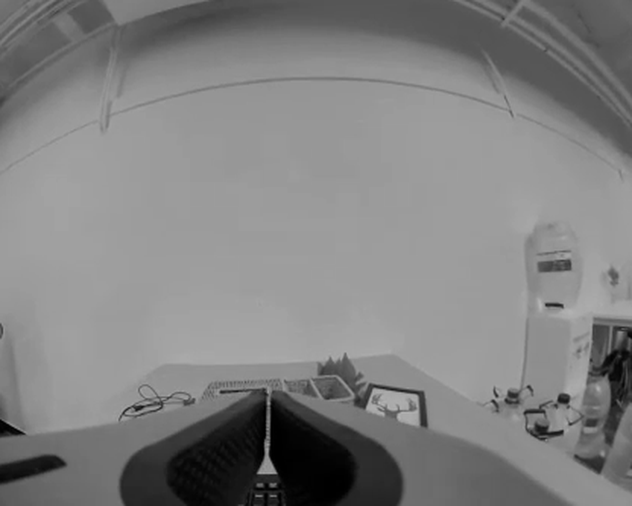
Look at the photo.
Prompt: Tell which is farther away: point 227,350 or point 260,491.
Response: point 227,350

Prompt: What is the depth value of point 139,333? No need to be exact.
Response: 29 in

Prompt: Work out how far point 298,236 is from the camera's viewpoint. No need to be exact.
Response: 36 in

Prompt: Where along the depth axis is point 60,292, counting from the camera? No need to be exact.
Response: 28 in

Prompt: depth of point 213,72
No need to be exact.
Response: 41 in

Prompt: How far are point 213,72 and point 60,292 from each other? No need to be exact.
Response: 58 in

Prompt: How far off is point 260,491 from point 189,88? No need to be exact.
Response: 63 in

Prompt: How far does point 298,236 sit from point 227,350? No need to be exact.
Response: 21 in

